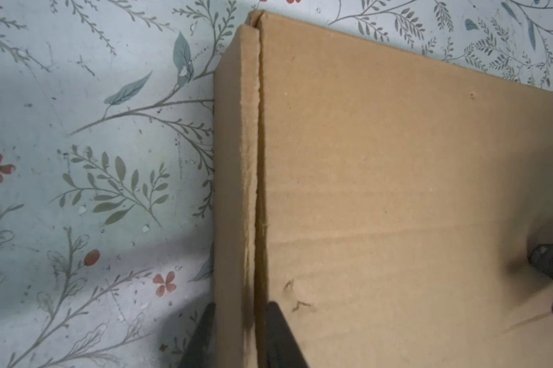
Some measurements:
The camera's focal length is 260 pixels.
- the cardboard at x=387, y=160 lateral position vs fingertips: 8.1 cm to the right
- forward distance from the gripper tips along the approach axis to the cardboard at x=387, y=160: 6.3 cm
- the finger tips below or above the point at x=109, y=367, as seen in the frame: Above
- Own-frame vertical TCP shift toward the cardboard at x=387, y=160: Up
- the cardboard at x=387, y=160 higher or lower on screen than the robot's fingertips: Higher
